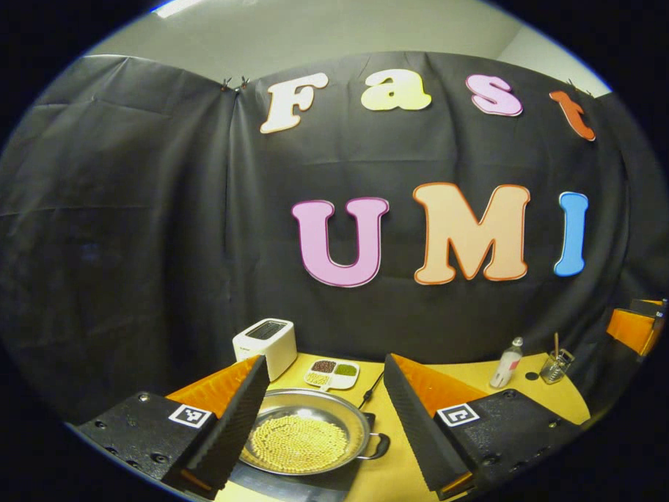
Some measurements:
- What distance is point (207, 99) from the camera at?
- About 66.7 centimetres
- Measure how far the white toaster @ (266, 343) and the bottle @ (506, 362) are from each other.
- About 67.6 centimetres
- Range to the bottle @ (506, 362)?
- About 43.9 centimetres
